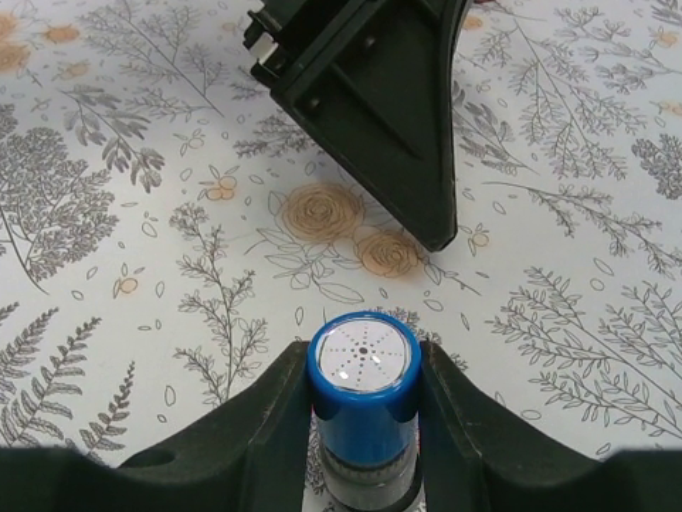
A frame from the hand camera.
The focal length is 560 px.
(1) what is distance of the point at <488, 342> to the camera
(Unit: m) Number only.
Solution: 0.224
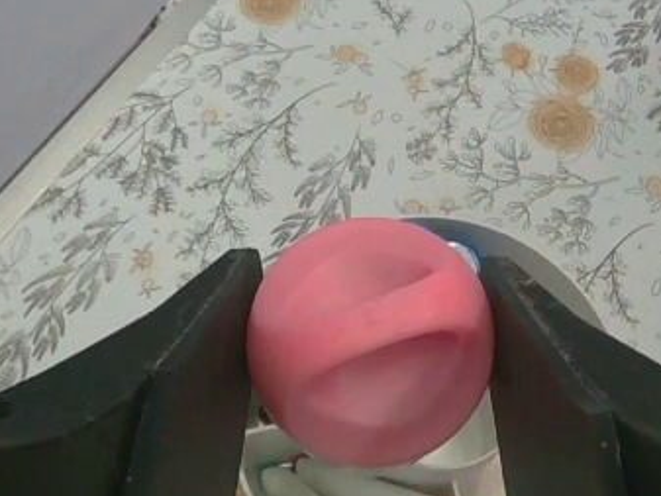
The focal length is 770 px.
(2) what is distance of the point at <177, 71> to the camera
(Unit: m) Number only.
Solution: 0.471
